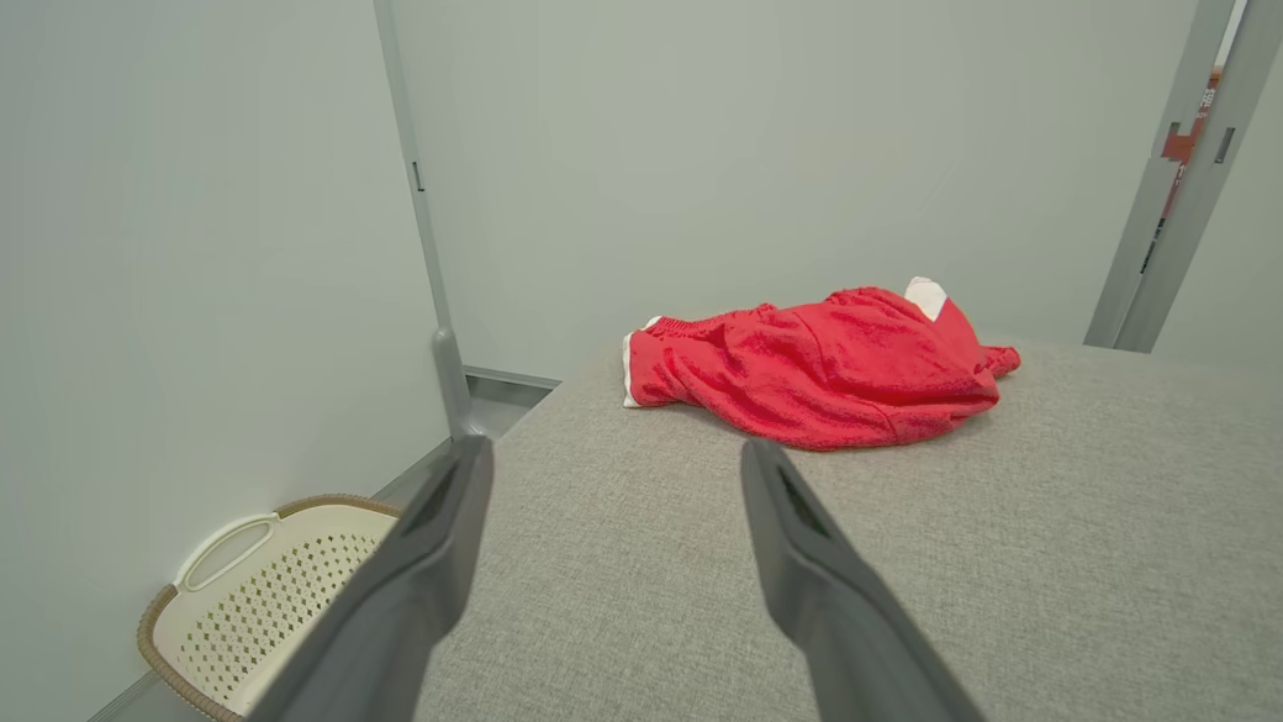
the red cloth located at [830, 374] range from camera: 36.2 cm
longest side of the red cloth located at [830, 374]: 25.7 cm
